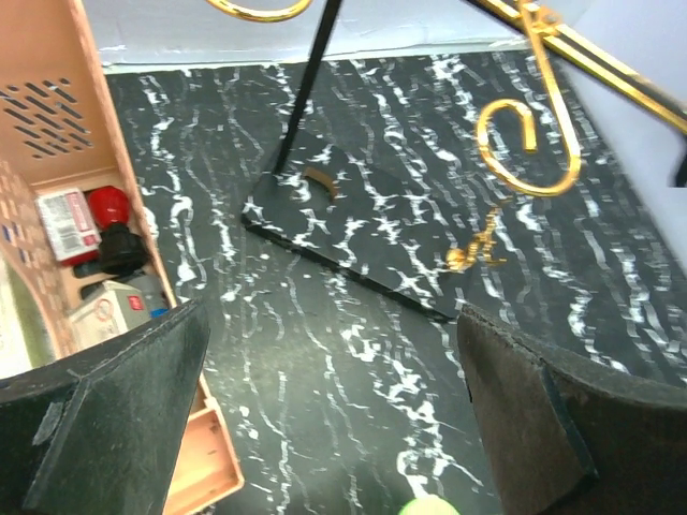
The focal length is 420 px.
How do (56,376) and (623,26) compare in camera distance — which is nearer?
(56,376)

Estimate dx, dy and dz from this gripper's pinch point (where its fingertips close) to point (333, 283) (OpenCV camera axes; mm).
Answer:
(-1, 6, 303)

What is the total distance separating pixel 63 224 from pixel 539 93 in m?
0.690

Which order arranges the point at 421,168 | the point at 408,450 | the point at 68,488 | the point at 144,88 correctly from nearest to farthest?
the point at 68,488 < the point at 408,450 < the point at 144,88 < the point at 421,168

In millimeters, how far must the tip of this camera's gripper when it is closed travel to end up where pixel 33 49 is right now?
273

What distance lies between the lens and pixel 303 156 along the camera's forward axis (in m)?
0.479

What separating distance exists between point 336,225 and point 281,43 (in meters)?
0.271

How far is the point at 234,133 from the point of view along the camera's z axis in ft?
1.598

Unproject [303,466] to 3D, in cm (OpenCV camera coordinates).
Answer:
(-2.9, 18.6, 37.9)

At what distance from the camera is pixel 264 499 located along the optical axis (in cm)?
36.0

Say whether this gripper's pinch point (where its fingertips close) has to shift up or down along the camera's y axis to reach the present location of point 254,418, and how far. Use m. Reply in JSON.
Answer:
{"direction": "down", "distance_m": 0.125}

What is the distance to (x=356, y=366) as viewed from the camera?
42.6cm

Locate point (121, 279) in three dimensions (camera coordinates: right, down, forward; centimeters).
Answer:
(-19.2, 1.7, 37.6)

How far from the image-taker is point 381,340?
444mm

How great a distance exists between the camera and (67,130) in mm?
342

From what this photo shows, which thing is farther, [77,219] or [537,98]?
[537,98]

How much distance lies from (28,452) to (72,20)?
0.287 meters

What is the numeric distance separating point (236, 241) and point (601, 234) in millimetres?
509

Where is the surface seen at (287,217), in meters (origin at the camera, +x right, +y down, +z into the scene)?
(-0.051, -0.045, 0.445)

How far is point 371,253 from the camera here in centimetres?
45.8

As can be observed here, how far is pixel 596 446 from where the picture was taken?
0.069 metres

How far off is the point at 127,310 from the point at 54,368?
0.263 m

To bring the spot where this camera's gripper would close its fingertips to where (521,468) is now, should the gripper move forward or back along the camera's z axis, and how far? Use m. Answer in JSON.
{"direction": "back", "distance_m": 0.053}

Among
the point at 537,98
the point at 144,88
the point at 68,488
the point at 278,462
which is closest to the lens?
the point at 68,488

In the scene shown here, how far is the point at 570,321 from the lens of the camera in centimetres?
52.4

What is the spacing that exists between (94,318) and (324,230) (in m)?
0.230

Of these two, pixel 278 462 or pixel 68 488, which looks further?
pixel 278 462
